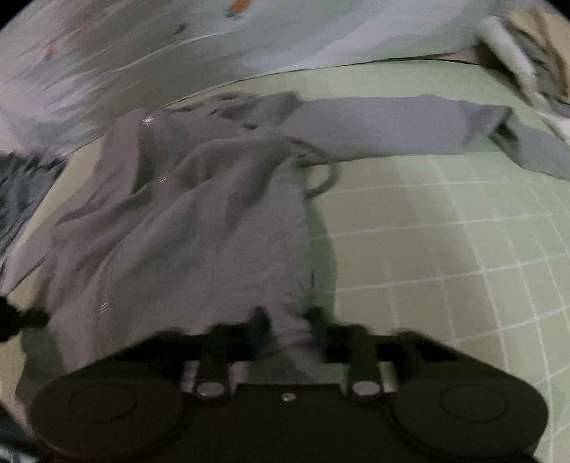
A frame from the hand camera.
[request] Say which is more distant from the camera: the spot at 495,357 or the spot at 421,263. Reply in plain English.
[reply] Farther: the spot at 421,263
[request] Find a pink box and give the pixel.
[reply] I don't see the pink box anywhere in the frame.
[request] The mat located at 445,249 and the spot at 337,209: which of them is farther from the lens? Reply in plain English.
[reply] The spot at 337,209, by depth.
